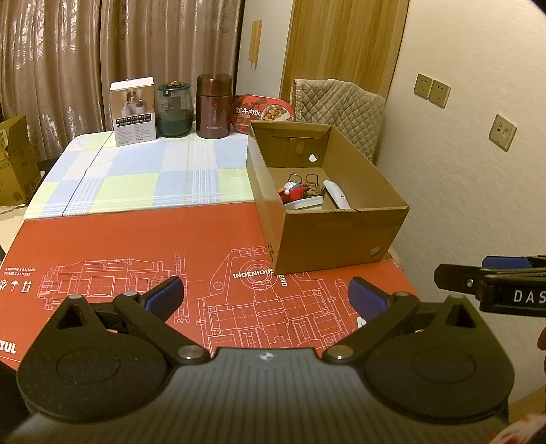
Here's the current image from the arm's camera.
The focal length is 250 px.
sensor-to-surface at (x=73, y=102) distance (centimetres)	118.6
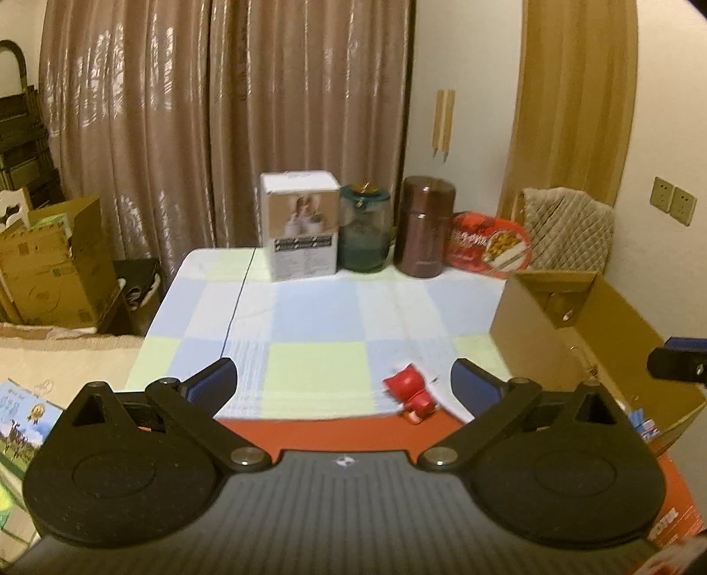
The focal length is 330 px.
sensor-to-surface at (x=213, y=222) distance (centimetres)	147.7
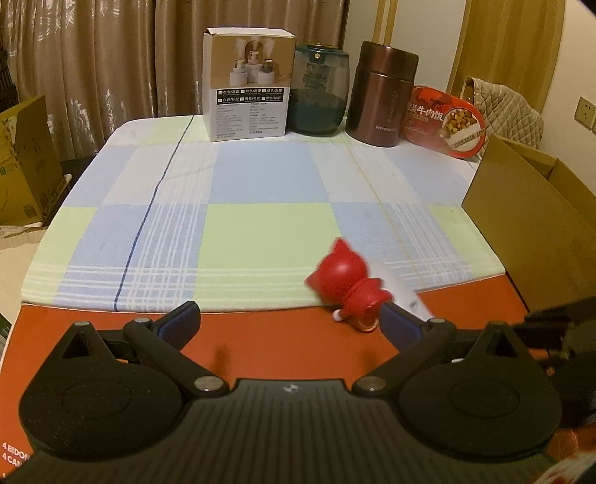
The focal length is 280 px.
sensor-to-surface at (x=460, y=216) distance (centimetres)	35.6
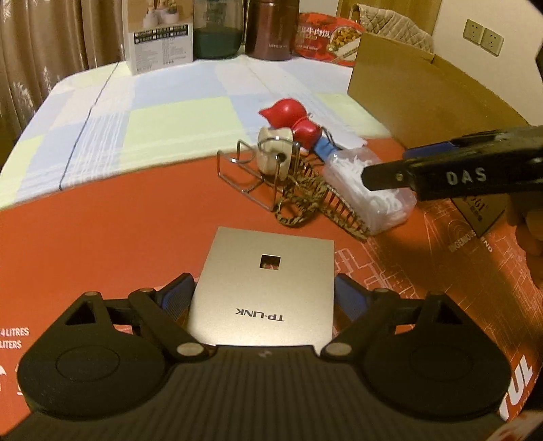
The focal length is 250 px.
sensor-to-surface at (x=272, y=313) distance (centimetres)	13.4
